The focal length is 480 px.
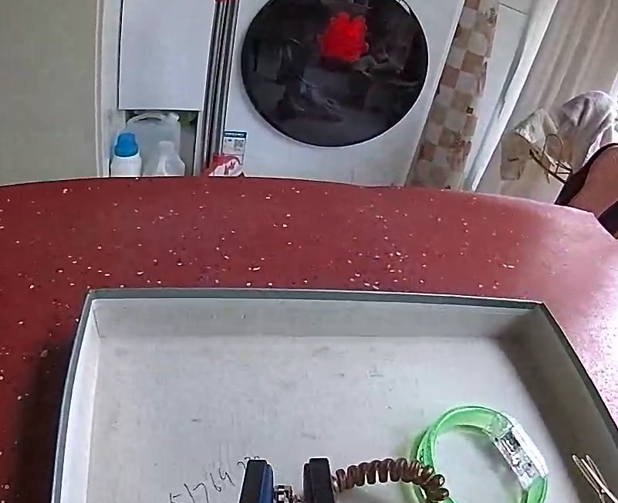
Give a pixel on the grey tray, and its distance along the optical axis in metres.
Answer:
(323, 306), 0.268 metres

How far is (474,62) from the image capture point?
4.287 ft

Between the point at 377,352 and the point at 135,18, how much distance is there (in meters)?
1.121

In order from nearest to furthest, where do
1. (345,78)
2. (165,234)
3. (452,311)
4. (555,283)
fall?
1. (452,311)
2. (165,234)
3. (555,283)
4. (345,78)

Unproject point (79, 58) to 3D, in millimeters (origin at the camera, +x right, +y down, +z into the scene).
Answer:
(-430, -396, 797)

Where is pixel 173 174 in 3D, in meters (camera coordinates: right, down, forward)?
(-0.334, -0.203, 1.160)

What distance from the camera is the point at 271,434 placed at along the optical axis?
8.62 inches

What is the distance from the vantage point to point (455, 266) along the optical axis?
38.1 cm

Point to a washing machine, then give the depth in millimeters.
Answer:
[346, 53], 1175 millimeters

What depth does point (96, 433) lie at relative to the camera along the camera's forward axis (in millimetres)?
199

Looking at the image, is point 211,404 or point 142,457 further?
point 211,404

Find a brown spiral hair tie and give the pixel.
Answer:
[393,494]

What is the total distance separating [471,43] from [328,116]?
1.623 ft

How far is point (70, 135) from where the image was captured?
890 mm

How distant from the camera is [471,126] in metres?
1.425

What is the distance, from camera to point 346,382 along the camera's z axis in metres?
0.256

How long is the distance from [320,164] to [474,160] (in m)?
0.550

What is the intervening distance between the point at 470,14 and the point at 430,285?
1188 mm

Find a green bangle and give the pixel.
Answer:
(485, 480)

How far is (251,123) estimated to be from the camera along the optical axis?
1.255 m

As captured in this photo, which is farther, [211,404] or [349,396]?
[349,396]
